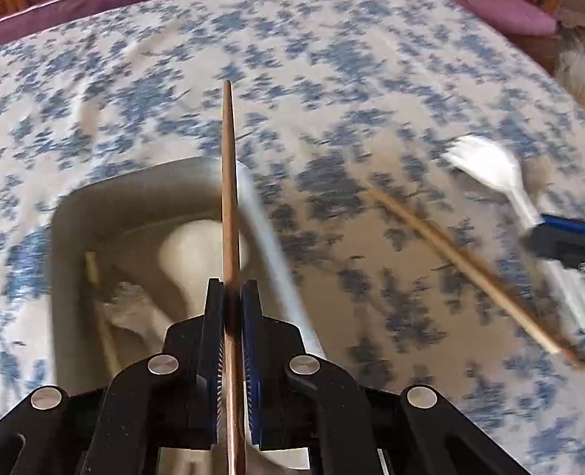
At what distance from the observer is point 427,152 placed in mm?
317

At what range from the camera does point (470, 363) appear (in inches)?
8.49

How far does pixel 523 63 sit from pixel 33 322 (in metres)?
0.658

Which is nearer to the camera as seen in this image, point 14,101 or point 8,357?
point 8,357

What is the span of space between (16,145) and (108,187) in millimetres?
190

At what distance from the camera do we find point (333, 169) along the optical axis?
29.8 centimetres

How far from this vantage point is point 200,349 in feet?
0.289

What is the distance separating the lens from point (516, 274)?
0.253 m

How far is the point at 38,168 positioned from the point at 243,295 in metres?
0.278

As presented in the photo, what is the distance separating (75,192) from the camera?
0.201 metres

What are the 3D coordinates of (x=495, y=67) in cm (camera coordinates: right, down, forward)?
(28.8, -21.8, 42.5)

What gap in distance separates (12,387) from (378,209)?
0.285m

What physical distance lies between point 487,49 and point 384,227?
0.394 metres

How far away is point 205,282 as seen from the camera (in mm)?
215

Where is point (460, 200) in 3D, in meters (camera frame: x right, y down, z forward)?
(0.139, -0.027, 0.289)

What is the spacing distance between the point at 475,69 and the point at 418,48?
0.081 m

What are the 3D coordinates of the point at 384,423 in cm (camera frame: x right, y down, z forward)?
(2.2, 4.1, 7.5)

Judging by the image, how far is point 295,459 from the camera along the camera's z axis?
0.167m

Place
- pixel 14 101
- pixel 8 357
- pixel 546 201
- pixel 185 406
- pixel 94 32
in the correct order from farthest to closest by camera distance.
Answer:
pixel 94 32 → pixel 14 101 → pixel 546 201 → pixel 8 357 → pixel 185 406

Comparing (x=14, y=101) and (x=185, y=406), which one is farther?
(x=14, y=101)

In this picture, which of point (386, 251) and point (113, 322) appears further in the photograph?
point (386, 251)

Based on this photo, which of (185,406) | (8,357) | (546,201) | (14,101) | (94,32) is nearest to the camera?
(185,406)

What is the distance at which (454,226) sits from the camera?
0.274 m
